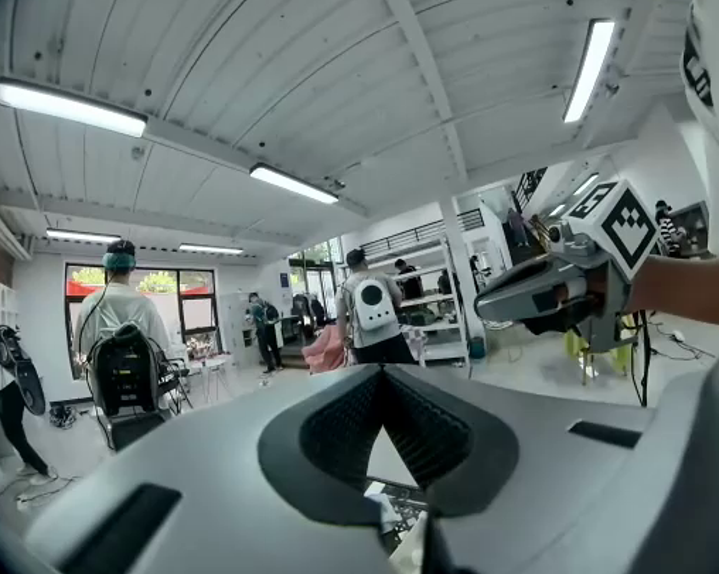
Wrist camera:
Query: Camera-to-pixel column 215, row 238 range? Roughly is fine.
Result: 3.7m
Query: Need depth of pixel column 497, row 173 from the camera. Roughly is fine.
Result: 2.6m
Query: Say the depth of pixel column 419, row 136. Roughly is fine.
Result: 1.9m
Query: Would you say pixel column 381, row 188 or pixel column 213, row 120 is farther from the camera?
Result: pixel column 381, row 188
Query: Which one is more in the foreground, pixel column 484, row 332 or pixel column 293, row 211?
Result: pixel column 484, row 332
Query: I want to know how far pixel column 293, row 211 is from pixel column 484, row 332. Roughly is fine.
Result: 3.6m
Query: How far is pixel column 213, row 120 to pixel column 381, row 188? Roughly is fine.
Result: 2.4m
